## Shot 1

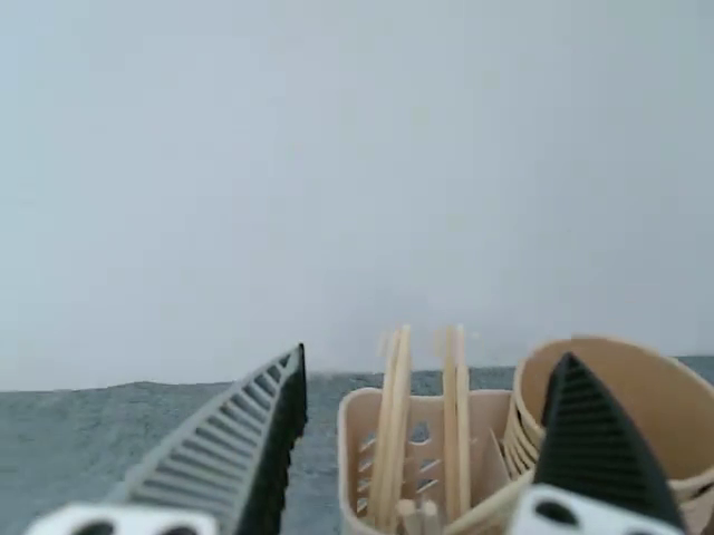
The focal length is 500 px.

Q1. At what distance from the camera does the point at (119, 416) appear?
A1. 41.7 cm

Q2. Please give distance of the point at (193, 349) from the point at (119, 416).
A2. 7.7 cm

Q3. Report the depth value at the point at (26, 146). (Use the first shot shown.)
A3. 33.6 cm

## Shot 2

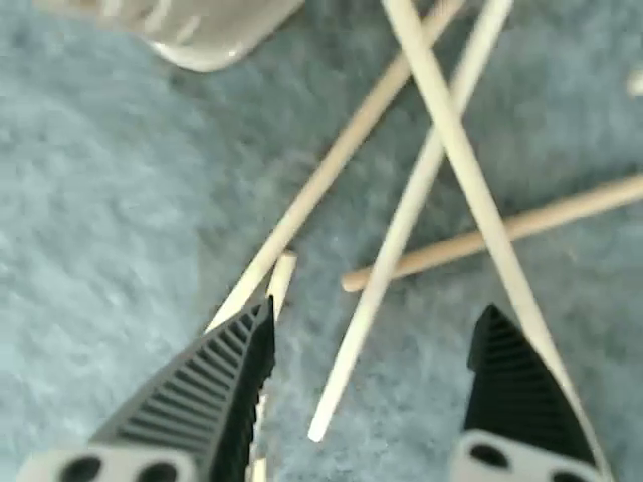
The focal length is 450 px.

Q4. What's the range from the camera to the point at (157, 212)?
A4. 14.6 cm

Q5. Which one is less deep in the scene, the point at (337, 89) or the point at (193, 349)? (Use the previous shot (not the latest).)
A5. the point at (337, 89)

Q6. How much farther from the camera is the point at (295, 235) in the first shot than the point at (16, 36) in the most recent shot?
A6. 26.7 cm

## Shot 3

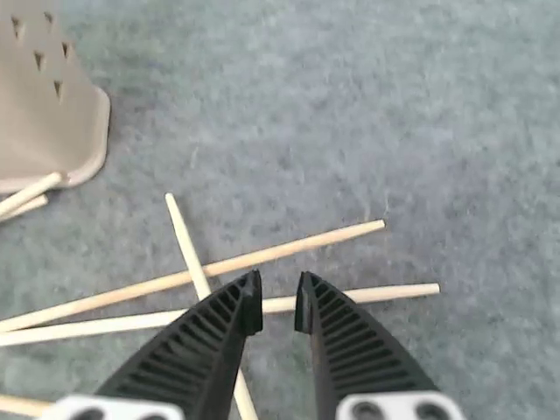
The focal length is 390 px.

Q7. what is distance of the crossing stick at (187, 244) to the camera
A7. 19.0 cm

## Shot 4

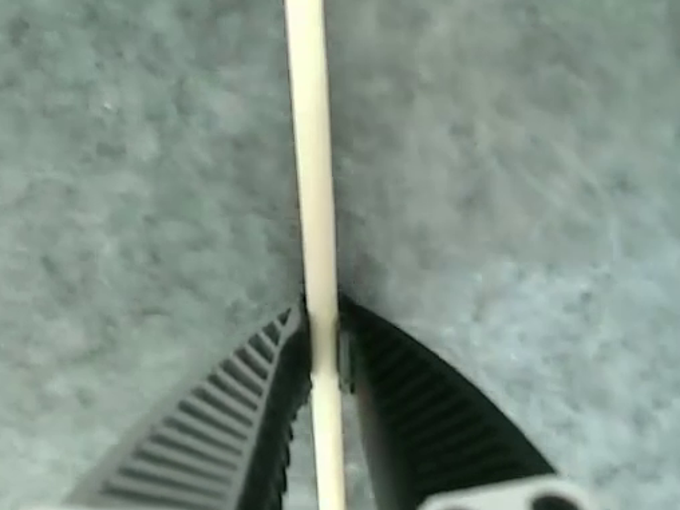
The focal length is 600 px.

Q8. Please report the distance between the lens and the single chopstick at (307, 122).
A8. 10.4 cm

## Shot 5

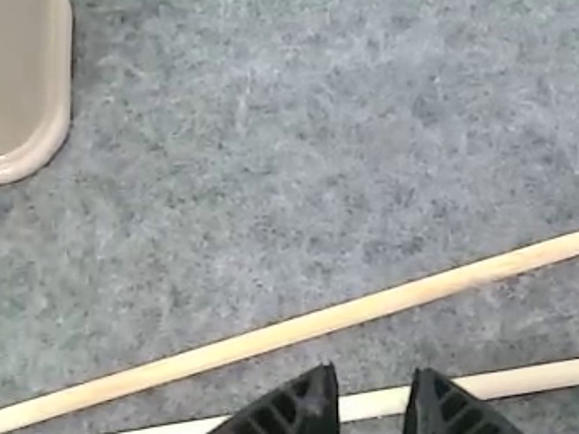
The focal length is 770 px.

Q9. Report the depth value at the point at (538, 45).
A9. 20.6 cm

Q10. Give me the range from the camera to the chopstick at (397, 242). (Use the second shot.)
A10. 13.5 cm

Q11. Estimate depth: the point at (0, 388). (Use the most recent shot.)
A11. 19.3 cm

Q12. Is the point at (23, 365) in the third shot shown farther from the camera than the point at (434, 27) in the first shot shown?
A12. no

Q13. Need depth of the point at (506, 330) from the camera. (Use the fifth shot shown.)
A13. 17.1 cm

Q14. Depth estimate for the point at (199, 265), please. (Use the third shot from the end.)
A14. 18.6 cm

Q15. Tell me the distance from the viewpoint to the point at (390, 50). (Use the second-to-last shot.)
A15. 9.8 cm

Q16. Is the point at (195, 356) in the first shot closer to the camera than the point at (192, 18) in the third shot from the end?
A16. no

